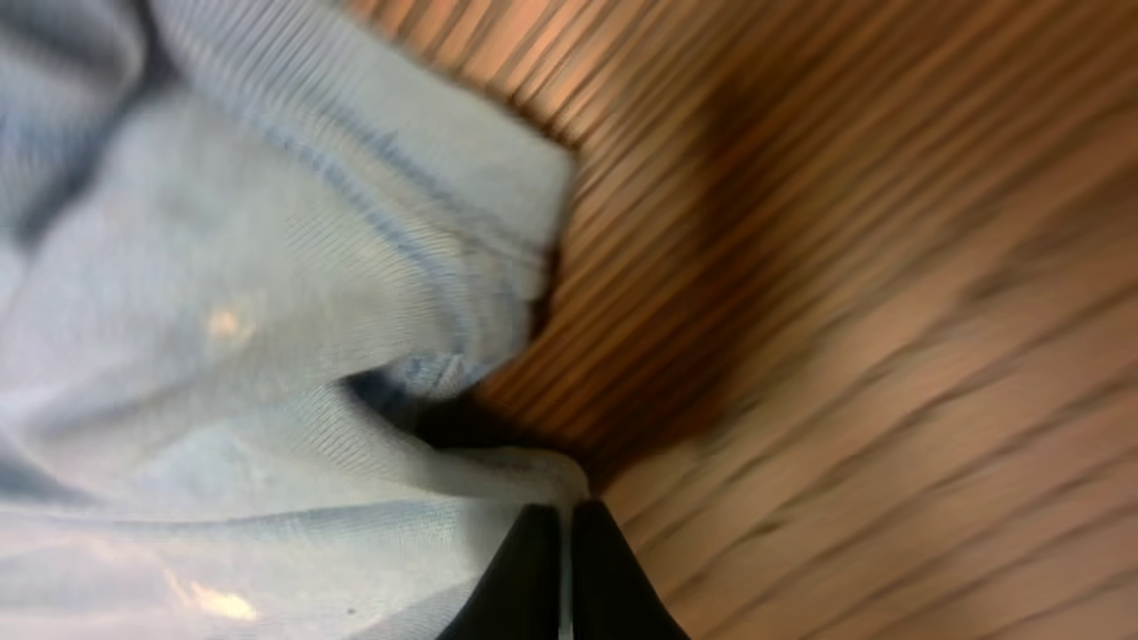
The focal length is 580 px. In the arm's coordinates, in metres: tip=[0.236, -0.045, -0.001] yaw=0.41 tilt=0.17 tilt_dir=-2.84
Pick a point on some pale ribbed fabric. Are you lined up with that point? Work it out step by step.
Pale ribbed fabric: pixel (281, 207)
Spot straight below the gripper: (571, 494)
Gap right in the picture ≈ -0.047 m
Gap up in the picture ≈ 0.050 m
Picture right, in the arm's axes = (cos(yaw), sin(yaw)) = (cos(0.41), sin(0.41)) = (0.917, 0.399)
Picture up, in the arm's axes = (-sin(yaw), cos(yaw)) = (-0.399, 0.917)
Move = gap right × picture right + gap up × picture up = -0.047 × (0.917, 0.399) + 0.050 × (-0.399, 0.917) = (-0.063, 0.027) m
New position = tip + move = (0.236, -0.045) + (-0.063, 0.027) = (0.173, -0.018) m
Distance to move = √((-0.063)² + 0.027²) = 0.069 m
Lined up (within 0.02 m)? 0.069 ≥ 0.02, so no
